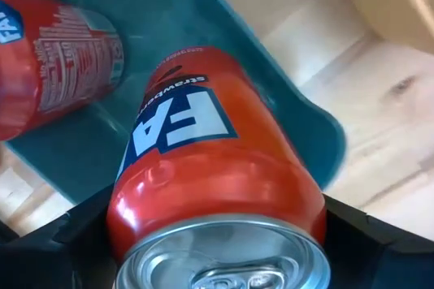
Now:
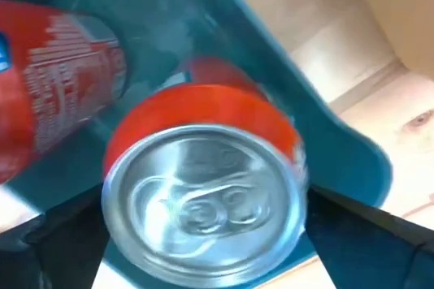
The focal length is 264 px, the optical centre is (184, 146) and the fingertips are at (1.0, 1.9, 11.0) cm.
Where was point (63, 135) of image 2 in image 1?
[65, 104]
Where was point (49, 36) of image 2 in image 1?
[55, 19]
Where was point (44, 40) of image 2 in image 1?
[51, 22]
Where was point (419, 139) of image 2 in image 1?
[402, 106]
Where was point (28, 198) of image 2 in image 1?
[32, 161]
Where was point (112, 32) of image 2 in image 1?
[112, 25]
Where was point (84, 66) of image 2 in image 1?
[84, 48]
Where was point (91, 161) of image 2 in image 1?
[90, 139]
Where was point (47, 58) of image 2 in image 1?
[53, 35]
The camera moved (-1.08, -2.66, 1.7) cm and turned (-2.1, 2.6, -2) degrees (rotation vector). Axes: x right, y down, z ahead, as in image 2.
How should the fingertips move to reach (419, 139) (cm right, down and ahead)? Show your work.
Match in image 1: (402, 106)
Lens distortion: small
With the camera's turn undone = (402, 106) rotated by (2.1, -2.6, 2) degrees = (385, 105)
Disparity in x = 385 - 419 = -34 px
Pixels from centre = 385 - 184 = 201 px
Depth = (focal length * move right - pixels from centre * move ahead) / disparity = (264 * (-1.08) - 201 * 1.7) / (-34) = (-285.12 - 341.7) / (-34) = -626.82 / (-34) = 18.4 cm
Right of the camera: about 16.6 cm
Down from the camera: about -0.5 cm
Offset = (right, down, depth) - fingertips = (16.6, -0.5, 18.4) - (1.0, 1.9, 11.0) = (15.6, -2.4, 7.4) cm
Is that point where the fingertips would close? no
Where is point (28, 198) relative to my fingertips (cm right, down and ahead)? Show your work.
Match in image 1: (32, 161)
Lens distortion: small
With the camera's turn undone = (32, 161) rotated by (2.1, -2.6, 2) degrees = (16, 146)
Disparity in y = 146 - 198 = -52 px
Pixels from centre = 146 - 146 = 0 px
Depth = (focal length * move down - pixels from centre * move ahead) / disparity = (264 * (-2.66) - 0 * 1.7) / (-52) = (-702.24 - 0) / (-52) = -702.24 / (-52) = 13.5 cm
Right of the camera = (x - centre x) * depth / focal length = (28 - 184) * 13.5 / 264 = -8.0 cm
Down from the camera = (y - centre y) * depth / focal length = (198 - 146) * 13.5 / 264 = 2.7 cm
Offset = (right, down, depth) - fingertips = (-8.0, 2.7, 13.5) - (1.0, 1.9, 11.0) = (-9.0, 0.8, 2.5) cm
Is that point where the fingertips would close? no
